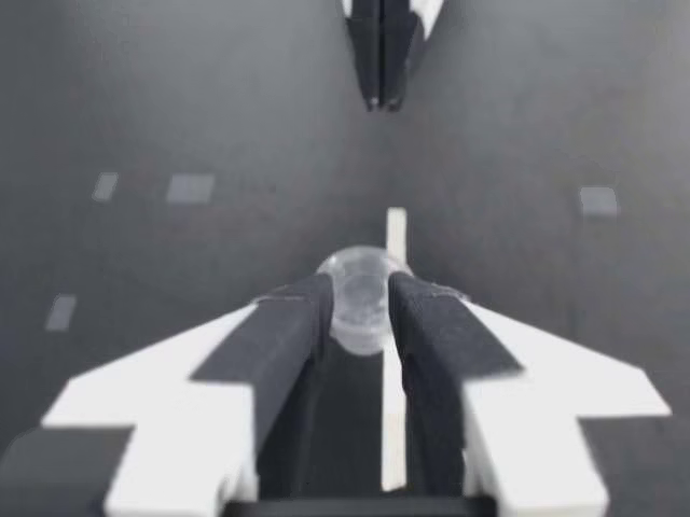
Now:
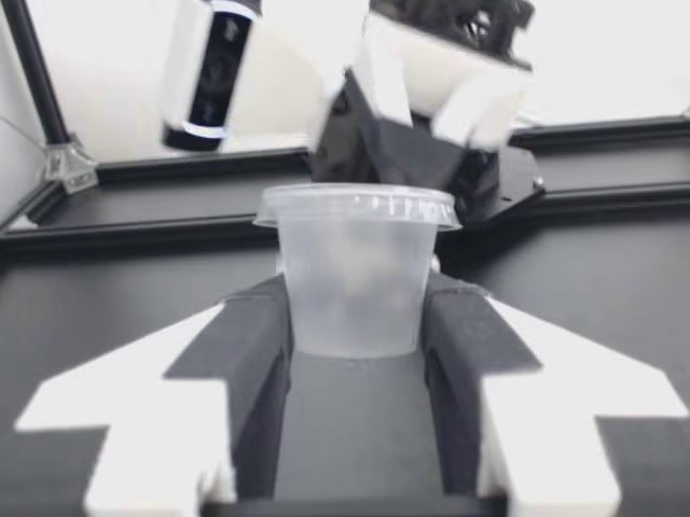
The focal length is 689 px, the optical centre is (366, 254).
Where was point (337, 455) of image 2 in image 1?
[290, 129]
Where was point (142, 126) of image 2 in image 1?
out of view
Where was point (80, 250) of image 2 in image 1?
out of view
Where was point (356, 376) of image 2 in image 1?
[311, 55]
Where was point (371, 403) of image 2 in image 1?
[326, 82]
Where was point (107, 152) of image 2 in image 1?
out of view
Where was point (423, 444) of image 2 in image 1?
[375, 125]
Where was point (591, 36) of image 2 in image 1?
out of view
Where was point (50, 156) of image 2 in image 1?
out of view
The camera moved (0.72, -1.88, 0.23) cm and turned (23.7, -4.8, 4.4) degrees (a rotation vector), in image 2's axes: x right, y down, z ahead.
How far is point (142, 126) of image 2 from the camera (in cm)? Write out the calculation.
Same point in image 1: out of view, so can't triangulate
Depth: about 88.9 cm
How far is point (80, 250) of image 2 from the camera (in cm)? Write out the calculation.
Same point in image 1: out of view, so can't triangulate
Depth: about 66.8 cm
